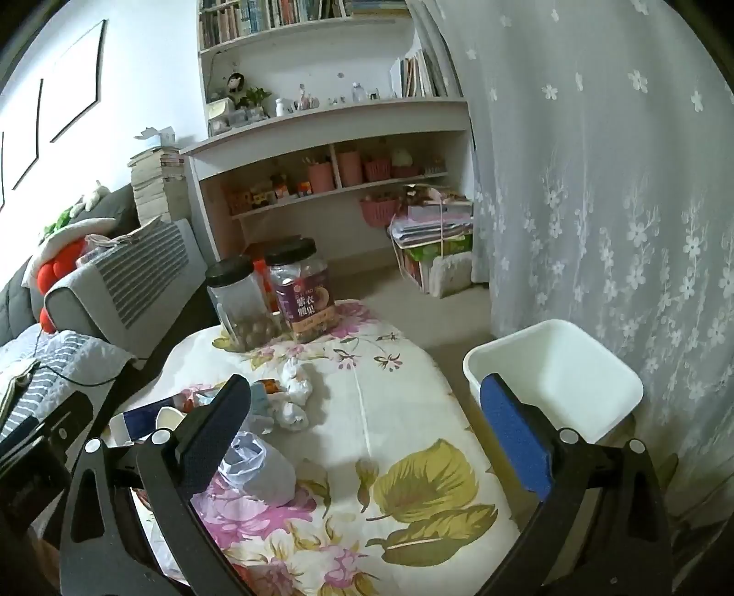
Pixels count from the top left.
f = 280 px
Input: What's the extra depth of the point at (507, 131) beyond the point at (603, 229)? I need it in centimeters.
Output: 19.0 centimeters
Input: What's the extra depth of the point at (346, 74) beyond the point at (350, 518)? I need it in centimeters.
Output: 77.2 centimeters
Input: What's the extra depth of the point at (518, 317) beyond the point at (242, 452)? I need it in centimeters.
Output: 50.4 centimeters
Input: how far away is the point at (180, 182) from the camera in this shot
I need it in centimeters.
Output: 84.5 centimeters
